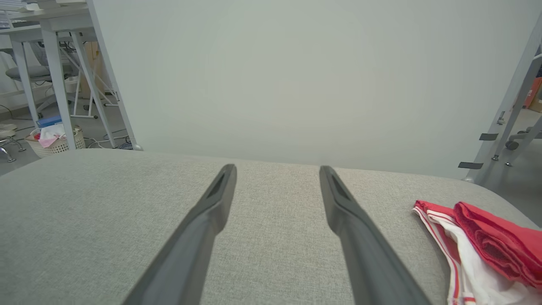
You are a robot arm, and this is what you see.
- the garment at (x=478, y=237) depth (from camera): 9.1 in.
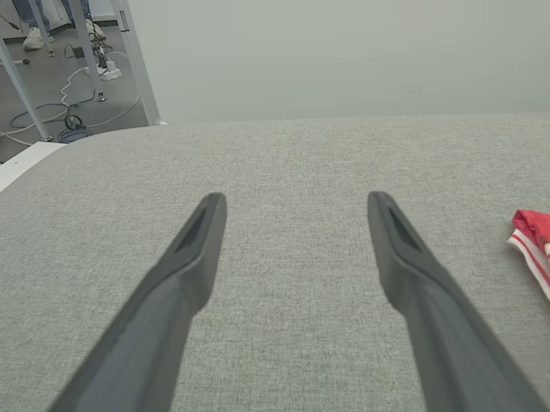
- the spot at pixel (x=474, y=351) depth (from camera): 2.4 in.
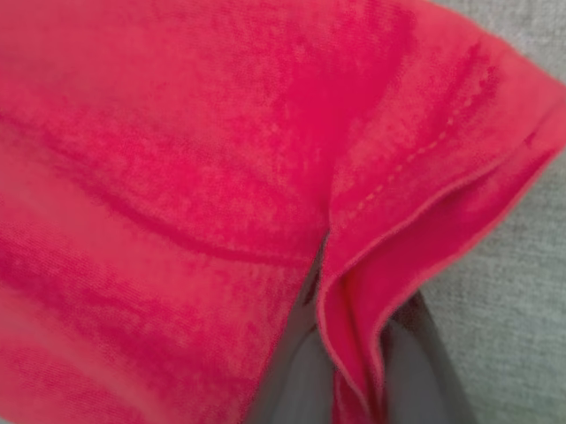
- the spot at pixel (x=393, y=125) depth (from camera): 3.4 in.
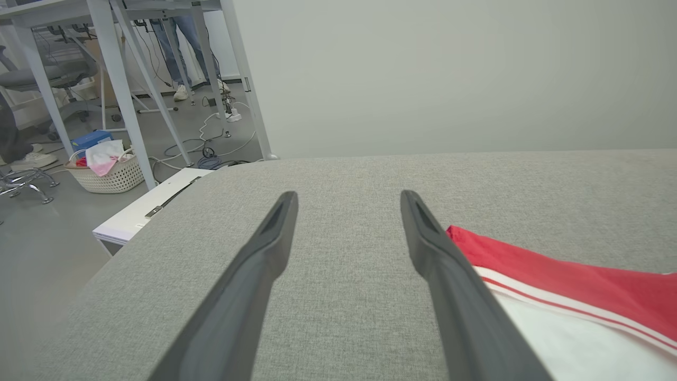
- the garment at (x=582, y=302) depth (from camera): 6.7 in.
